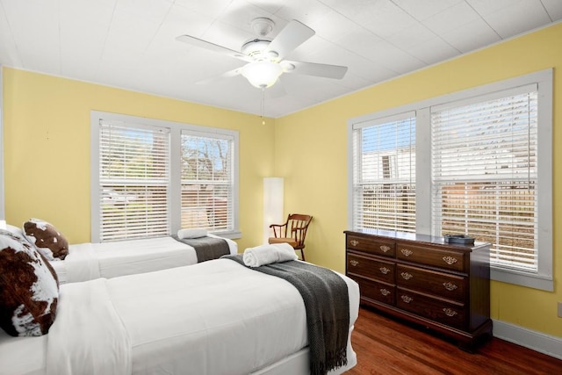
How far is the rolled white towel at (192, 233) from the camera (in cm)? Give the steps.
Endpoints: (177, 234), (208, 232)
Physical size ≈ 41.3 cm
Apparent size = √((208 - 177)² + (234 - 232)²) = 31 px
Focal length ≈ 300 px
Depth = focal length × physical size / apparent size = 300 × 41.3 / 31 = 399.7 cm
